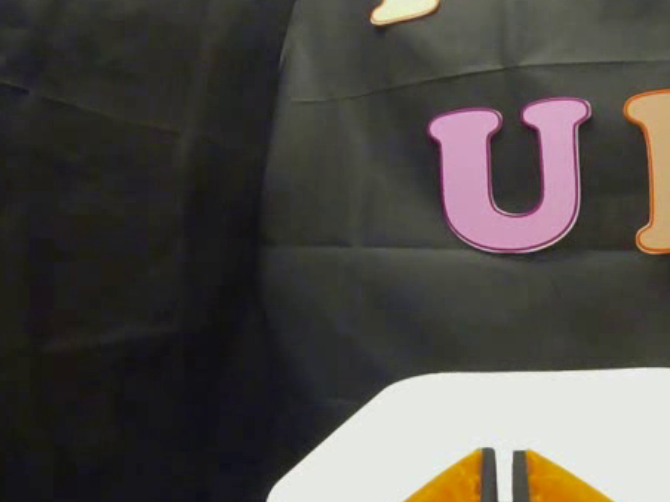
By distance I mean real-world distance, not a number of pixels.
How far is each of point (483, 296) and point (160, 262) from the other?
574 mm

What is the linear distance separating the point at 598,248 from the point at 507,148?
0.808 feet

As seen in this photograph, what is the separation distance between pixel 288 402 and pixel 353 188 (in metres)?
0.542

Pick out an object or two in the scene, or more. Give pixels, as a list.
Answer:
- white garbage bin [578,442]

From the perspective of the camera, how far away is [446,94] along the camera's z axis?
79.7 cm

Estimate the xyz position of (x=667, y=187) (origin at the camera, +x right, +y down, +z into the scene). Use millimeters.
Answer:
(505, -113, 583)

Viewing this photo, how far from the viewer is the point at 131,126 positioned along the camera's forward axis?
2.391 feet

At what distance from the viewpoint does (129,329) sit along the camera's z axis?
0.750m

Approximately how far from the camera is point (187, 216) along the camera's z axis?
0.859 m

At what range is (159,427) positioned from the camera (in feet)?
2.552

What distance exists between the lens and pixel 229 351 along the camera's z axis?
0.952 m

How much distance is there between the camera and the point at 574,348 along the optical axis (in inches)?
26.70

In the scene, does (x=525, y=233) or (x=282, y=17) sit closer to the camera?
(x=525, y=233)

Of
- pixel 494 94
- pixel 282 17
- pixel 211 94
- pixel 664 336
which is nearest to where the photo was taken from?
pixel 664 336

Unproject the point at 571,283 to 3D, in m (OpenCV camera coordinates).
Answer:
(0.374, 0.063, 0.681)

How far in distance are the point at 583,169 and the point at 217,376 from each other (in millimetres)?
821

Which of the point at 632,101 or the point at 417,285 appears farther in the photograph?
the point at 417,285

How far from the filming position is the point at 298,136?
3.194ft
